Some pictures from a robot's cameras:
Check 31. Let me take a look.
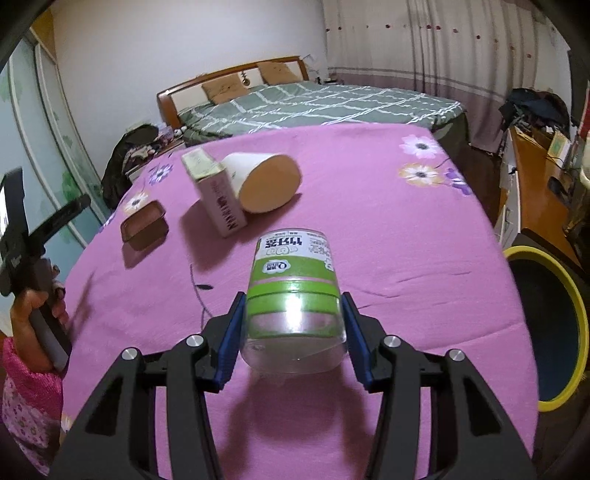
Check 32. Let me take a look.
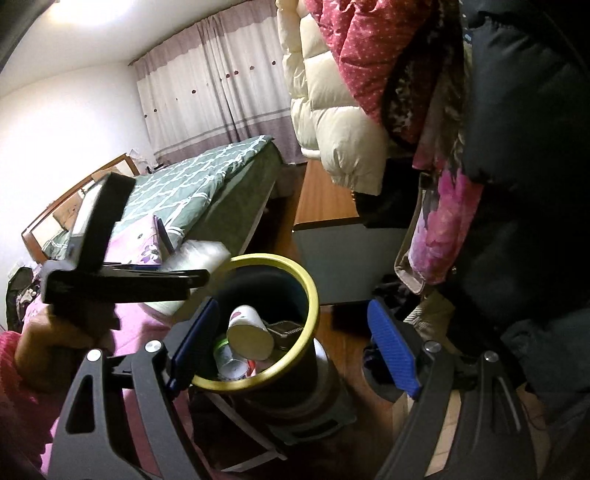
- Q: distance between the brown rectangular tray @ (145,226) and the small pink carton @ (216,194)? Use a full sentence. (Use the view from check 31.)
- The small pink carton @ (216,194) lies at a distance from the brown rectangular tray @ (145,226) of about 0.12 m.
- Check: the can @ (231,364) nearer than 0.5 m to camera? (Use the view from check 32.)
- Yes
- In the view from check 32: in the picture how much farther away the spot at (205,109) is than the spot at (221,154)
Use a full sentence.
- The additional distance from the camera to the spot at (205,109), beyond the spot at (221,154), is 0.73 m.
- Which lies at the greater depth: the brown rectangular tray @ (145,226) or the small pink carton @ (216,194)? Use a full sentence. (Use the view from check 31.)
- In terms of distance to the camera, between the brown rectangular tray @ (145,226) and the small pink carton @ (216,194) the larger belongs to the brown rectangular tray.
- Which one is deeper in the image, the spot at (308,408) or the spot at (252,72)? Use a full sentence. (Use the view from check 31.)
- Between the spot at (252,72) and the spot at (308,408), the greater distance from the camera belongs to the spot at (252,72).
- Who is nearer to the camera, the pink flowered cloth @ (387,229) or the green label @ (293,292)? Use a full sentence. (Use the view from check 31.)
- Checking the pink flowered cloth @ (387,229) against the green label @ (293,292), the one with less depth is the green label.
